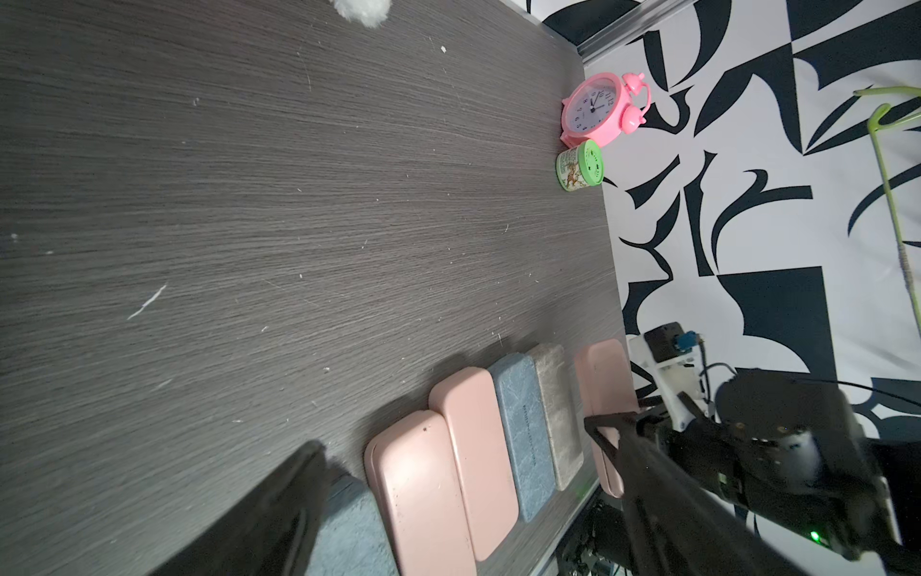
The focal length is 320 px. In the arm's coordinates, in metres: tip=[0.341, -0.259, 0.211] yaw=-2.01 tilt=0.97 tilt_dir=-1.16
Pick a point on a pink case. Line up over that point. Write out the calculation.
Pink case: pixel (462, 399)
Where the gripper would land: (281, 394)
Gap right in the picture ~ 0.148 m
Gap up in the picture ~ -0.014 m
Picture right, in the arm's axes = (cos(yaw), sin(yaw)) = (cos(-2.01), sin(-2.01)) = (-0.425, -0.905)
Picture up, in the arm's axes = (-sin(yaw), cos(yaw)) = (0.905, -0.425)
Move = gap right * picture right + gap up * picture up = 0.148 * (-0.425, -0.905) + (-0.014) * (0.905, -0.425) = (-0.076, -0.128) m
Target = tip + move = (0.341, -0.259) + (-0.076, -0.128) = (0.265, -0.387) m
Distance to move = sqrt((-0.076)**2 + (-0.128)**2) = 0.149 m
Lined up before moving (within 0.02 m)? 0.149 >= 0.02, so no
